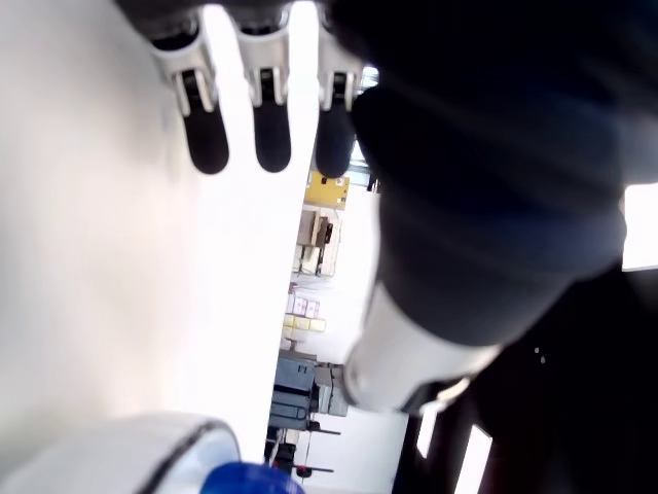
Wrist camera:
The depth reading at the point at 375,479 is 3944 mm.
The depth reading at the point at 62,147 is 85 mm.
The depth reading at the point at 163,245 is 162 mm.
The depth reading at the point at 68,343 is 98 mm.
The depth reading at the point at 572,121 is 69 mm.
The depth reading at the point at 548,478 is 2057 mm.
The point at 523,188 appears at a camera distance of 80 mm.
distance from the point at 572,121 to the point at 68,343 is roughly 131 mm
